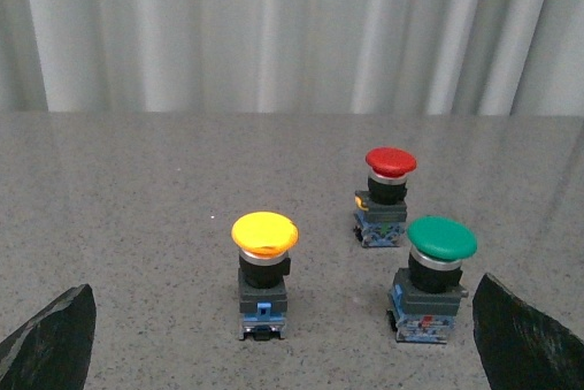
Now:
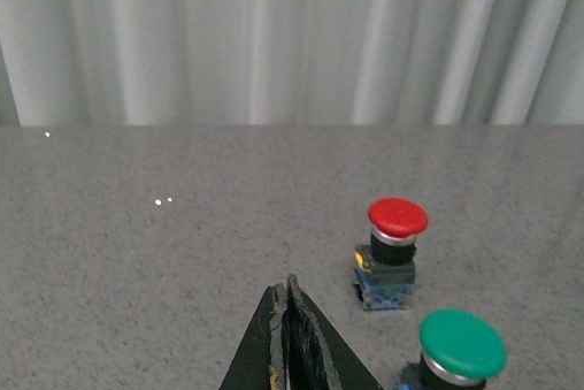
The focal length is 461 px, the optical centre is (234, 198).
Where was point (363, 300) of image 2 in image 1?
[362, 239]
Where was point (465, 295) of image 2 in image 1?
hidden
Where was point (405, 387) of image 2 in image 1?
[396, 286]
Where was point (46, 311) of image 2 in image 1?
[86, 245]
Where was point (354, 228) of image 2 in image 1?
[354, 190]
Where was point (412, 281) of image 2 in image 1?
[403, 219]
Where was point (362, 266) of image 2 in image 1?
[361, 206]
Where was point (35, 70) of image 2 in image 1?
[64, 59]
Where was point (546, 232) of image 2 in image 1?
[525, 196]
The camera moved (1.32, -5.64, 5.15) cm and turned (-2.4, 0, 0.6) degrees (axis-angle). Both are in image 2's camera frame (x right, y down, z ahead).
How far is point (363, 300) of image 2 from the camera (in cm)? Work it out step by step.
In image 1: (362, 239)
Lens distortion: small
Corrected for the turn = (362, 239) rotated by (2.4, 0, -0.6) degrees = (362, 218)
Parallax in y = 218 - 300 = -82 px
Pixels from centre = 218 - 198 = 20 px
Depth = (focal length * move down - pixels from centre * move ahead) / parallax = (461 * (-5.64) - 20 * 5.15) / (-82) = (-2600.04 - 103) / (-82) = -2703.04 / (-82) = 33.0 cm
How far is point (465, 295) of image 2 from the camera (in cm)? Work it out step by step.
In image 1: hidden, so can't triangulate
Estimated depth ~ 34.3 cm
